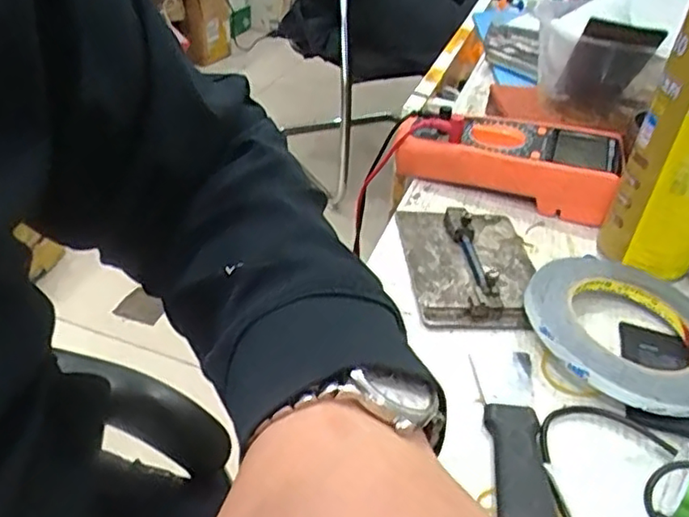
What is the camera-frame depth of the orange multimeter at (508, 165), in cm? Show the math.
Edge pixels: (406, 138), (617, 188)
Real size parallel to the image plane ≈ 17.8 cm
Apparent size = √((617 - 406)² + (188 - 138)²) = 217 px
Focal length ≈ 640 px
Distance from the camera = focal length × real size / apparent size = 640 × 17.8 / 217 = 52.5 cm
